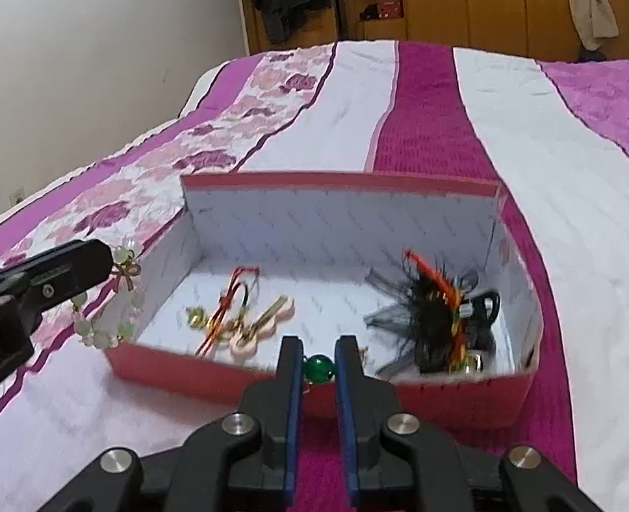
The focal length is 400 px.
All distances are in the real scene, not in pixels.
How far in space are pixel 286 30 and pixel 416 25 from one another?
3.453 ft

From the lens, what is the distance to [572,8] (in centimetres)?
172.7

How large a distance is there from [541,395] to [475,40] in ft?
8.351

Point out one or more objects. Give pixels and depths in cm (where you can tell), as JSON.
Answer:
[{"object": "red-and-gold corded charm", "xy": [227, 303], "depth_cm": 30.5}, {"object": "round green stone", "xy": [318, 369]}]

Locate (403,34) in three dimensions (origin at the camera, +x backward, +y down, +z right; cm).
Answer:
(-232.3, -147.1, 59.8)

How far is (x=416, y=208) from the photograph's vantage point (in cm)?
30.4

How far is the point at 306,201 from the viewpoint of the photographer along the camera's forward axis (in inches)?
12.80

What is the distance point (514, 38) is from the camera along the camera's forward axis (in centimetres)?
201.3

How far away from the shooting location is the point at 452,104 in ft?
2.875

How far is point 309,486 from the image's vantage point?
0.181 meters

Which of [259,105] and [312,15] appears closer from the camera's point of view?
[259,105]

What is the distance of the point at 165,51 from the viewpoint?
83.62 inches

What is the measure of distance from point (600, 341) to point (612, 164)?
42.4cm

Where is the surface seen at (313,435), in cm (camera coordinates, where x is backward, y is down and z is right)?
(-20.9, 10.1, -0.1)

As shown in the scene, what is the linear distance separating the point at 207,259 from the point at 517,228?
0.310 metres

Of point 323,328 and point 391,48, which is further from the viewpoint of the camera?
point 391,48

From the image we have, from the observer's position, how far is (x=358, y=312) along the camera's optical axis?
0.293m
